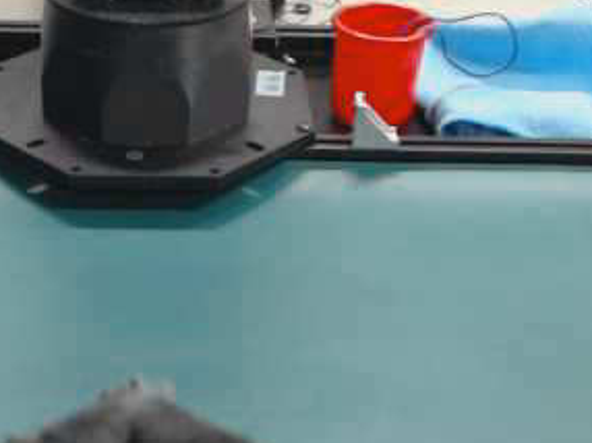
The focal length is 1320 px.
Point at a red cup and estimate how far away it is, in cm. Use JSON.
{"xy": [377, 56], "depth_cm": 88.7}
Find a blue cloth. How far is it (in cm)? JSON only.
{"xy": [537, 69], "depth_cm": 95.9}
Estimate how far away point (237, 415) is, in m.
0.62
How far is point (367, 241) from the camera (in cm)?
78.9
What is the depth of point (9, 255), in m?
0.76
